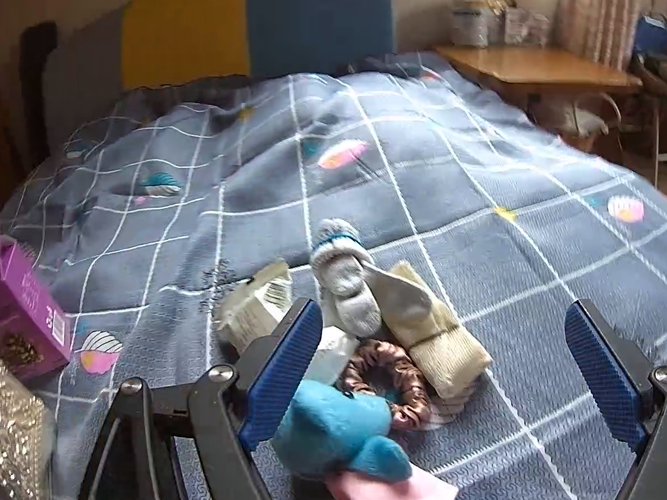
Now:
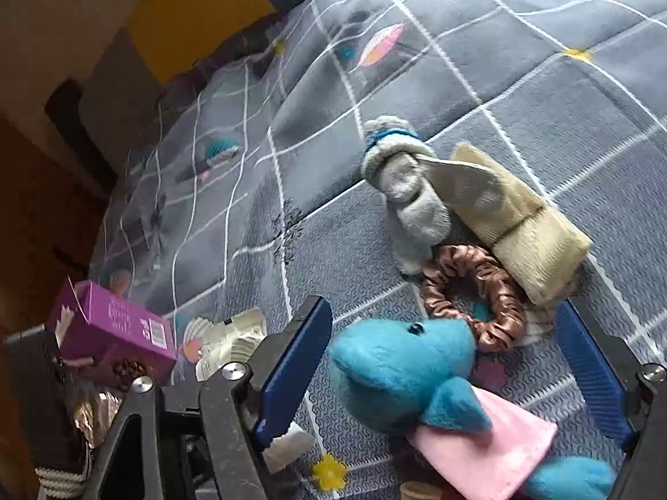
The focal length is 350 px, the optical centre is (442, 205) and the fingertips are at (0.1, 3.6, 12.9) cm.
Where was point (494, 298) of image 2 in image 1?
[407, 388]
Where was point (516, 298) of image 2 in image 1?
[425, 391]
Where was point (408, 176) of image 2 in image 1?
[352, 275]
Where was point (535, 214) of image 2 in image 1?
[449, 330]
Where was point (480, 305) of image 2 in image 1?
[391, 392]
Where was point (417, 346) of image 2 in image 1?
[353, 406]
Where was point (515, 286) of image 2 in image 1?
[425, 382]
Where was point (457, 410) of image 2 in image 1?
[387, 458]
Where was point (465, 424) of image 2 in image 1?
[390, 472]
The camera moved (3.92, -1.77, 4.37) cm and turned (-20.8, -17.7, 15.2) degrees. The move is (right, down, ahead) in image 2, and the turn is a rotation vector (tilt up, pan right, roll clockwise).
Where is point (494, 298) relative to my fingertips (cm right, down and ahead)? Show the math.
Match in image 1: (407, 388)
Lens distortion: too large to triangulate
Estimated depth ≈ 18.7 cm
Right of the camera ≈ 2.9 cm
Down from the camera ≈ 5.2 cm
From the fingertips = (right, down, depth) − fingertips = (2.9, 5.2, 18.7) − (0.1, 3.6, 12.9) = (2.8, 1.6, 5.8) cm
Would the fingertips close on that exact spot? no
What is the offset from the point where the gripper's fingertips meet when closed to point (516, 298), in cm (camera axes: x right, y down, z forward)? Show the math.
Match in image 1: (425, 391)
Lens distortion: too large to triangulate
Estimated depth ≈ 18.7 cm
Right of the camera ≈ 4.1 cm
Down from the camera ≈ 5.2 cm
From the fingertips = (right, down, depth) − fingertips = (4.1, 5.2, 18.7) − (0.1, 3.6, 12.9) = (4.0, 1.6, 5.8) cm
Would the fingertips close on that exact spot? no
